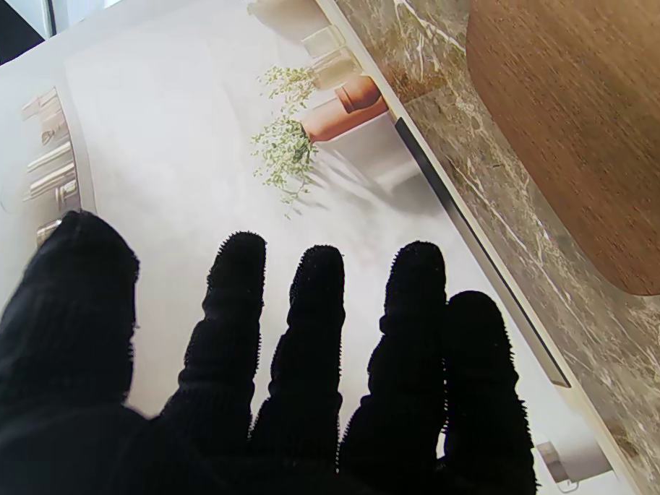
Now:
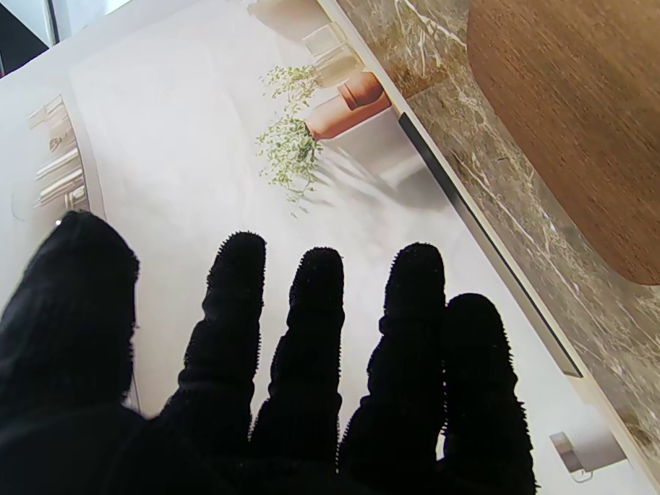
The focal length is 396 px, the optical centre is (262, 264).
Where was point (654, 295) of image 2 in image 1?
[646, 306]
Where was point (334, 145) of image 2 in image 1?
[329, 148]
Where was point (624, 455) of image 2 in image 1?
[610, 466]
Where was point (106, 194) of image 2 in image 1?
[97, 188]
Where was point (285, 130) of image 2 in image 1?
[281, 131]
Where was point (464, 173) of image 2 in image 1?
[459, 179]
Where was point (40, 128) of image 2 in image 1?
[33, 120]
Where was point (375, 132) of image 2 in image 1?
[371, 136]
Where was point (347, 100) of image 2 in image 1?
[344, 103]
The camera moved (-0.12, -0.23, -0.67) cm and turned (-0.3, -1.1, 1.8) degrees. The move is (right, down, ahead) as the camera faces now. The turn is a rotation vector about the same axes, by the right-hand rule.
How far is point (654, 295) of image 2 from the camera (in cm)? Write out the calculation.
In image 1: (646, 306)
Lens distortion: too large to triangulate
Depth by eye ≈ 27.8 cm
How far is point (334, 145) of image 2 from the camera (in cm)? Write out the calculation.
In image 1: (329, 148)
Lens distortion: small
With the camera's turn undone = (329, 148) rotated by (0.3, 1.1, -1.8) degrees = (333, 143)
Disparity in y = 143 − 145 = -2 px, too small to triangulate
Depth by eye ≈ 73.5 cm
